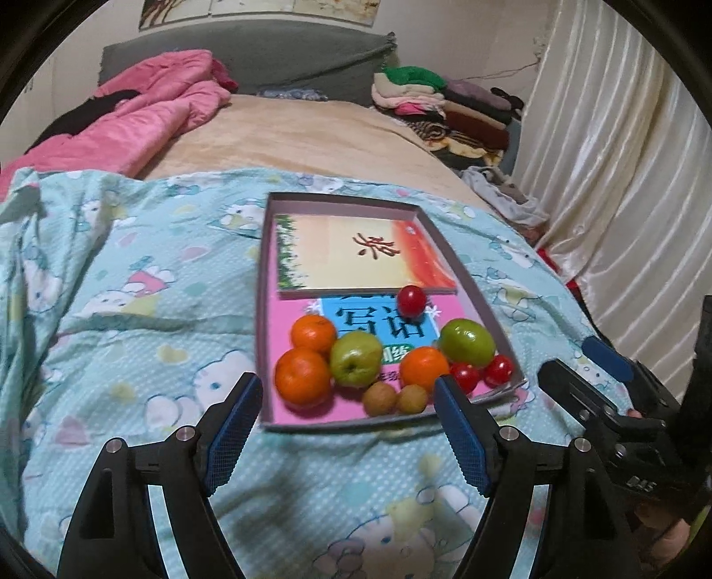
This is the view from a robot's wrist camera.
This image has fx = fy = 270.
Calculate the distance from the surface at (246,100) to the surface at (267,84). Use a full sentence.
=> A straight line from the surface at (246,100) to the surface at (267,84) would be 41.0 cm long.
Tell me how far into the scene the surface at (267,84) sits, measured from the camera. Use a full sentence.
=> The picture puts the surface at (267,84) at a depth of 131.9 cm.
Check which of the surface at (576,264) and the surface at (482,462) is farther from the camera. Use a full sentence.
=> When the surface at (576,264) and the surface at (482,462) are compared by camera distance, the farther is the surface at (576,264).
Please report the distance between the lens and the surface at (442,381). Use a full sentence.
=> In camera coordinates, the surface at (442,381) has a depth of 10.8 cm.
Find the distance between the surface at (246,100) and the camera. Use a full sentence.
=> In this image, the depth of the surface at (246,100) is roughly 110.4 cm.
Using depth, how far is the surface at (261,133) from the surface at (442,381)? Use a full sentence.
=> Between the surface at (261,133) and the surface at (442,381), the distance is 79.6 cm.
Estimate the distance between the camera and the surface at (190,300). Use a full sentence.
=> In this image, the depth of the surface at (190,300) is roughly 21.1 cm.
